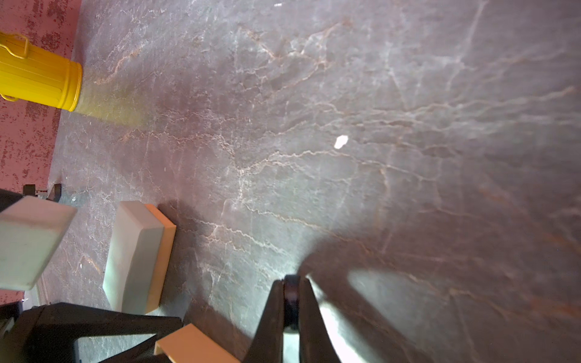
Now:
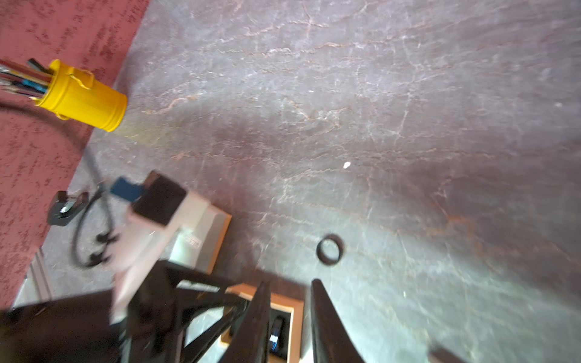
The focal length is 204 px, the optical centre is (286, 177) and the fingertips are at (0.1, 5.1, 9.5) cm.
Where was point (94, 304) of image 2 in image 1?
out of view
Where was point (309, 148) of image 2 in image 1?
[276, 112]
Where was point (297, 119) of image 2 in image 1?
[257, 62]
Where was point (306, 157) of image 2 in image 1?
[271, 131]
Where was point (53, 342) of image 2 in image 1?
out of view
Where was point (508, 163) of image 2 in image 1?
out of view
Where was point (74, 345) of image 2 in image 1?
out of view
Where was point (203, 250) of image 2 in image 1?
[131, 281]
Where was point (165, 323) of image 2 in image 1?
out of view
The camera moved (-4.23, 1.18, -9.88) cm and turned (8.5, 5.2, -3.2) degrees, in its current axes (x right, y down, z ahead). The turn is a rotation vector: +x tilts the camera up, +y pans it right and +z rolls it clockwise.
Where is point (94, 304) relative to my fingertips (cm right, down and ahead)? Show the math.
Same point in image 1: out of view, so can't triangulate
Depth by eye ≈ 14.0 cm
Right of the camera ≈ -13.2 cm
Down from the camera ≈ 8.2 cm
From the fingertips = (right, down, depth) − fingertips = (-13.2, 8.2, 14.0) − (0.1, 5.1, 9.5) = (-13.3, 3.1, 4.5) cm
If I closed now, would that point be between the fingertips? no
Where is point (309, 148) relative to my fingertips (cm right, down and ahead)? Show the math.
Same point in image 1: (276, 112)
Lens distortion: small
With the camera's turn undone = (276, 112) rotated by (-8.5, -5.2, 3.2) degrees = (261, 143)
Parallax in x = 261 − 309 = -48 px
Pixels from centre = 261 − 286 = -25 px
Depth = (focal length × move right − pixels from centre × move ahead) / parallax = (204 × (-4.23) − (-25) × (-9.88)) / (-48) = (-862.92 − 247) / (-48) = -1109.92 / (-48) = 23.1 cm
Right of the camera ≈ 2.6 cm
Down from the camera ≈ -3.1 cm
From the fingertips = (right, down, depth) − fingertips = (2.6, -3.1, 23.1) − (0.1, 5.1, 9.5) = (2.5, -8.2, 13.6) cm
If I closed now, would that point be between the fingertips? no
